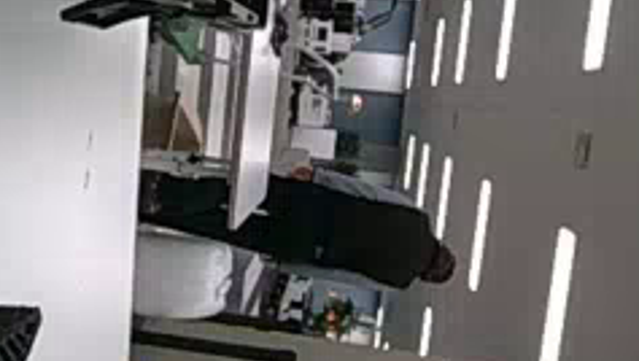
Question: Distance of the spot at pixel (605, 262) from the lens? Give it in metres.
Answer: 3.87 metres

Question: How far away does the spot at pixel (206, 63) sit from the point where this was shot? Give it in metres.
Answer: 3.04 metres

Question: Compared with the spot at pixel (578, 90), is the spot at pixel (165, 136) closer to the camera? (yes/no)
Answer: yes

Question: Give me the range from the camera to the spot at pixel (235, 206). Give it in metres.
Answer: 1.44 metres

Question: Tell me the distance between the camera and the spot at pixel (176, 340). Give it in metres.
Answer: 2.61 metres

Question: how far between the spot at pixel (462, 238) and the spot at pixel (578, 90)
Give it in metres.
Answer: 3.33 metres

